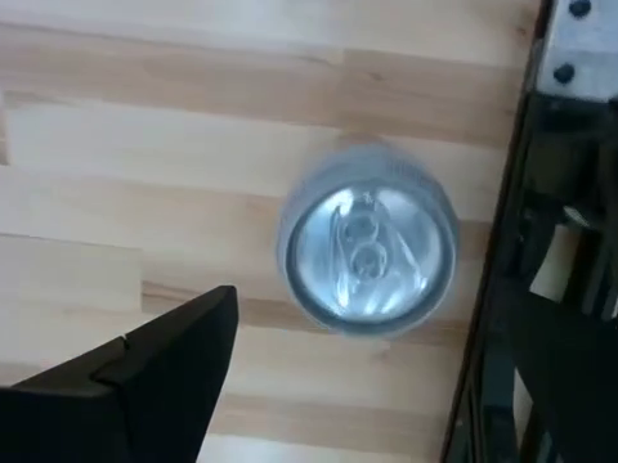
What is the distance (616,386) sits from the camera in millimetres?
66

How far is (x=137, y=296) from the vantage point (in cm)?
30.4

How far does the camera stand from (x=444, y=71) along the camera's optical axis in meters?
0.243

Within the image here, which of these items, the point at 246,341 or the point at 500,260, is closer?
the point at 500,260

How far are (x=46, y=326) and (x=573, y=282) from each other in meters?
0.370

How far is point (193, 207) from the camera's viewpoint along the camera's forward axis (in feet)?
0.925

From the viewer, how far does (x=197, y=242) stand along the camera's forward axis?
28.8 cm

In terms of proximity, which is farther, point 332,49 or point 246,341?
point 246,341

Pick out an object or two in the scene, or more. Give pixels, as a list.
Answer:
- pale pink aluminium can [366, 255]

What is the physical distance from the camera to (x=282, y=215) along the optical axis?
0.903 ft

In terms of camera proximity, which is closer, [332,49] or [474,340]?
[332,49]

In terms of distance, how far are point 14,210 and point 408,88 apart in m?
0.274

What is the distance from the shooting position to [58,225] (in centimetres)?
29.5

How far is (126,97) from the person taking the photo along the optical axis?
266mm

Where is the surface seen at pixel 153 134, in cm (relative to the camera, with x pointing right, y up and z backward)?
(-9.8, 6.2, -27.1)

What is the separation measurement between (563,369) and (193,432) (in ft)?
0.244

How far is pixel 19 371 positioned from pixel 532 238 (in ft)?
1.254

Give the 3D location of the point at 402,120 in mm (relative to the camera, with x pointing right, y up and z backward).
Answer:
(57, 68, -253)
